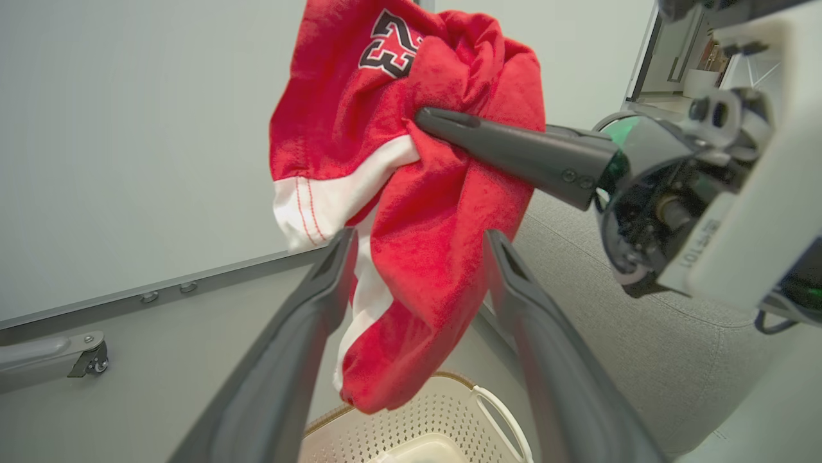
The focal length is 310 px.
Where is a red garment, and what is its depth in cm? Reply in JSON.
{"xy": [392, 58], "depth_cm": 13.6}
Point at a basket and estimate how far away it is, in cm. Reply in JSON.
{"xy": [440, 429], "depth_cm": 51.6}
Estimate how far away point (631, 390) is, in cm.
39.5
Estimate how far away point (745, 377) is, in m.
0.347
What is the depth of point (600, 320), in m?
0.421
